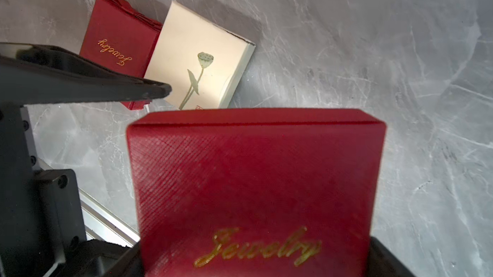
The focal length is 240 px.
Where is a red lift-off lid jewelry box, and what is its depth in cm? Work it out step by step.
Position in the image: (256, 182)
Edge pixels: (138, 220), (371, 220)
Size in pixels = 371 − 138 = 233 px
Physical size ≈ 7.7 cm
Depth = focal length × physical size / size in pixels = 240 × 7.7 / 233 = 7.9 cm
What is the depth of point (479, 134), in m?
0.216
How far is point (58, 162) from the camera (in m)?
0.339
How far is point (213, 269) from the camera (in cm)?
8.1
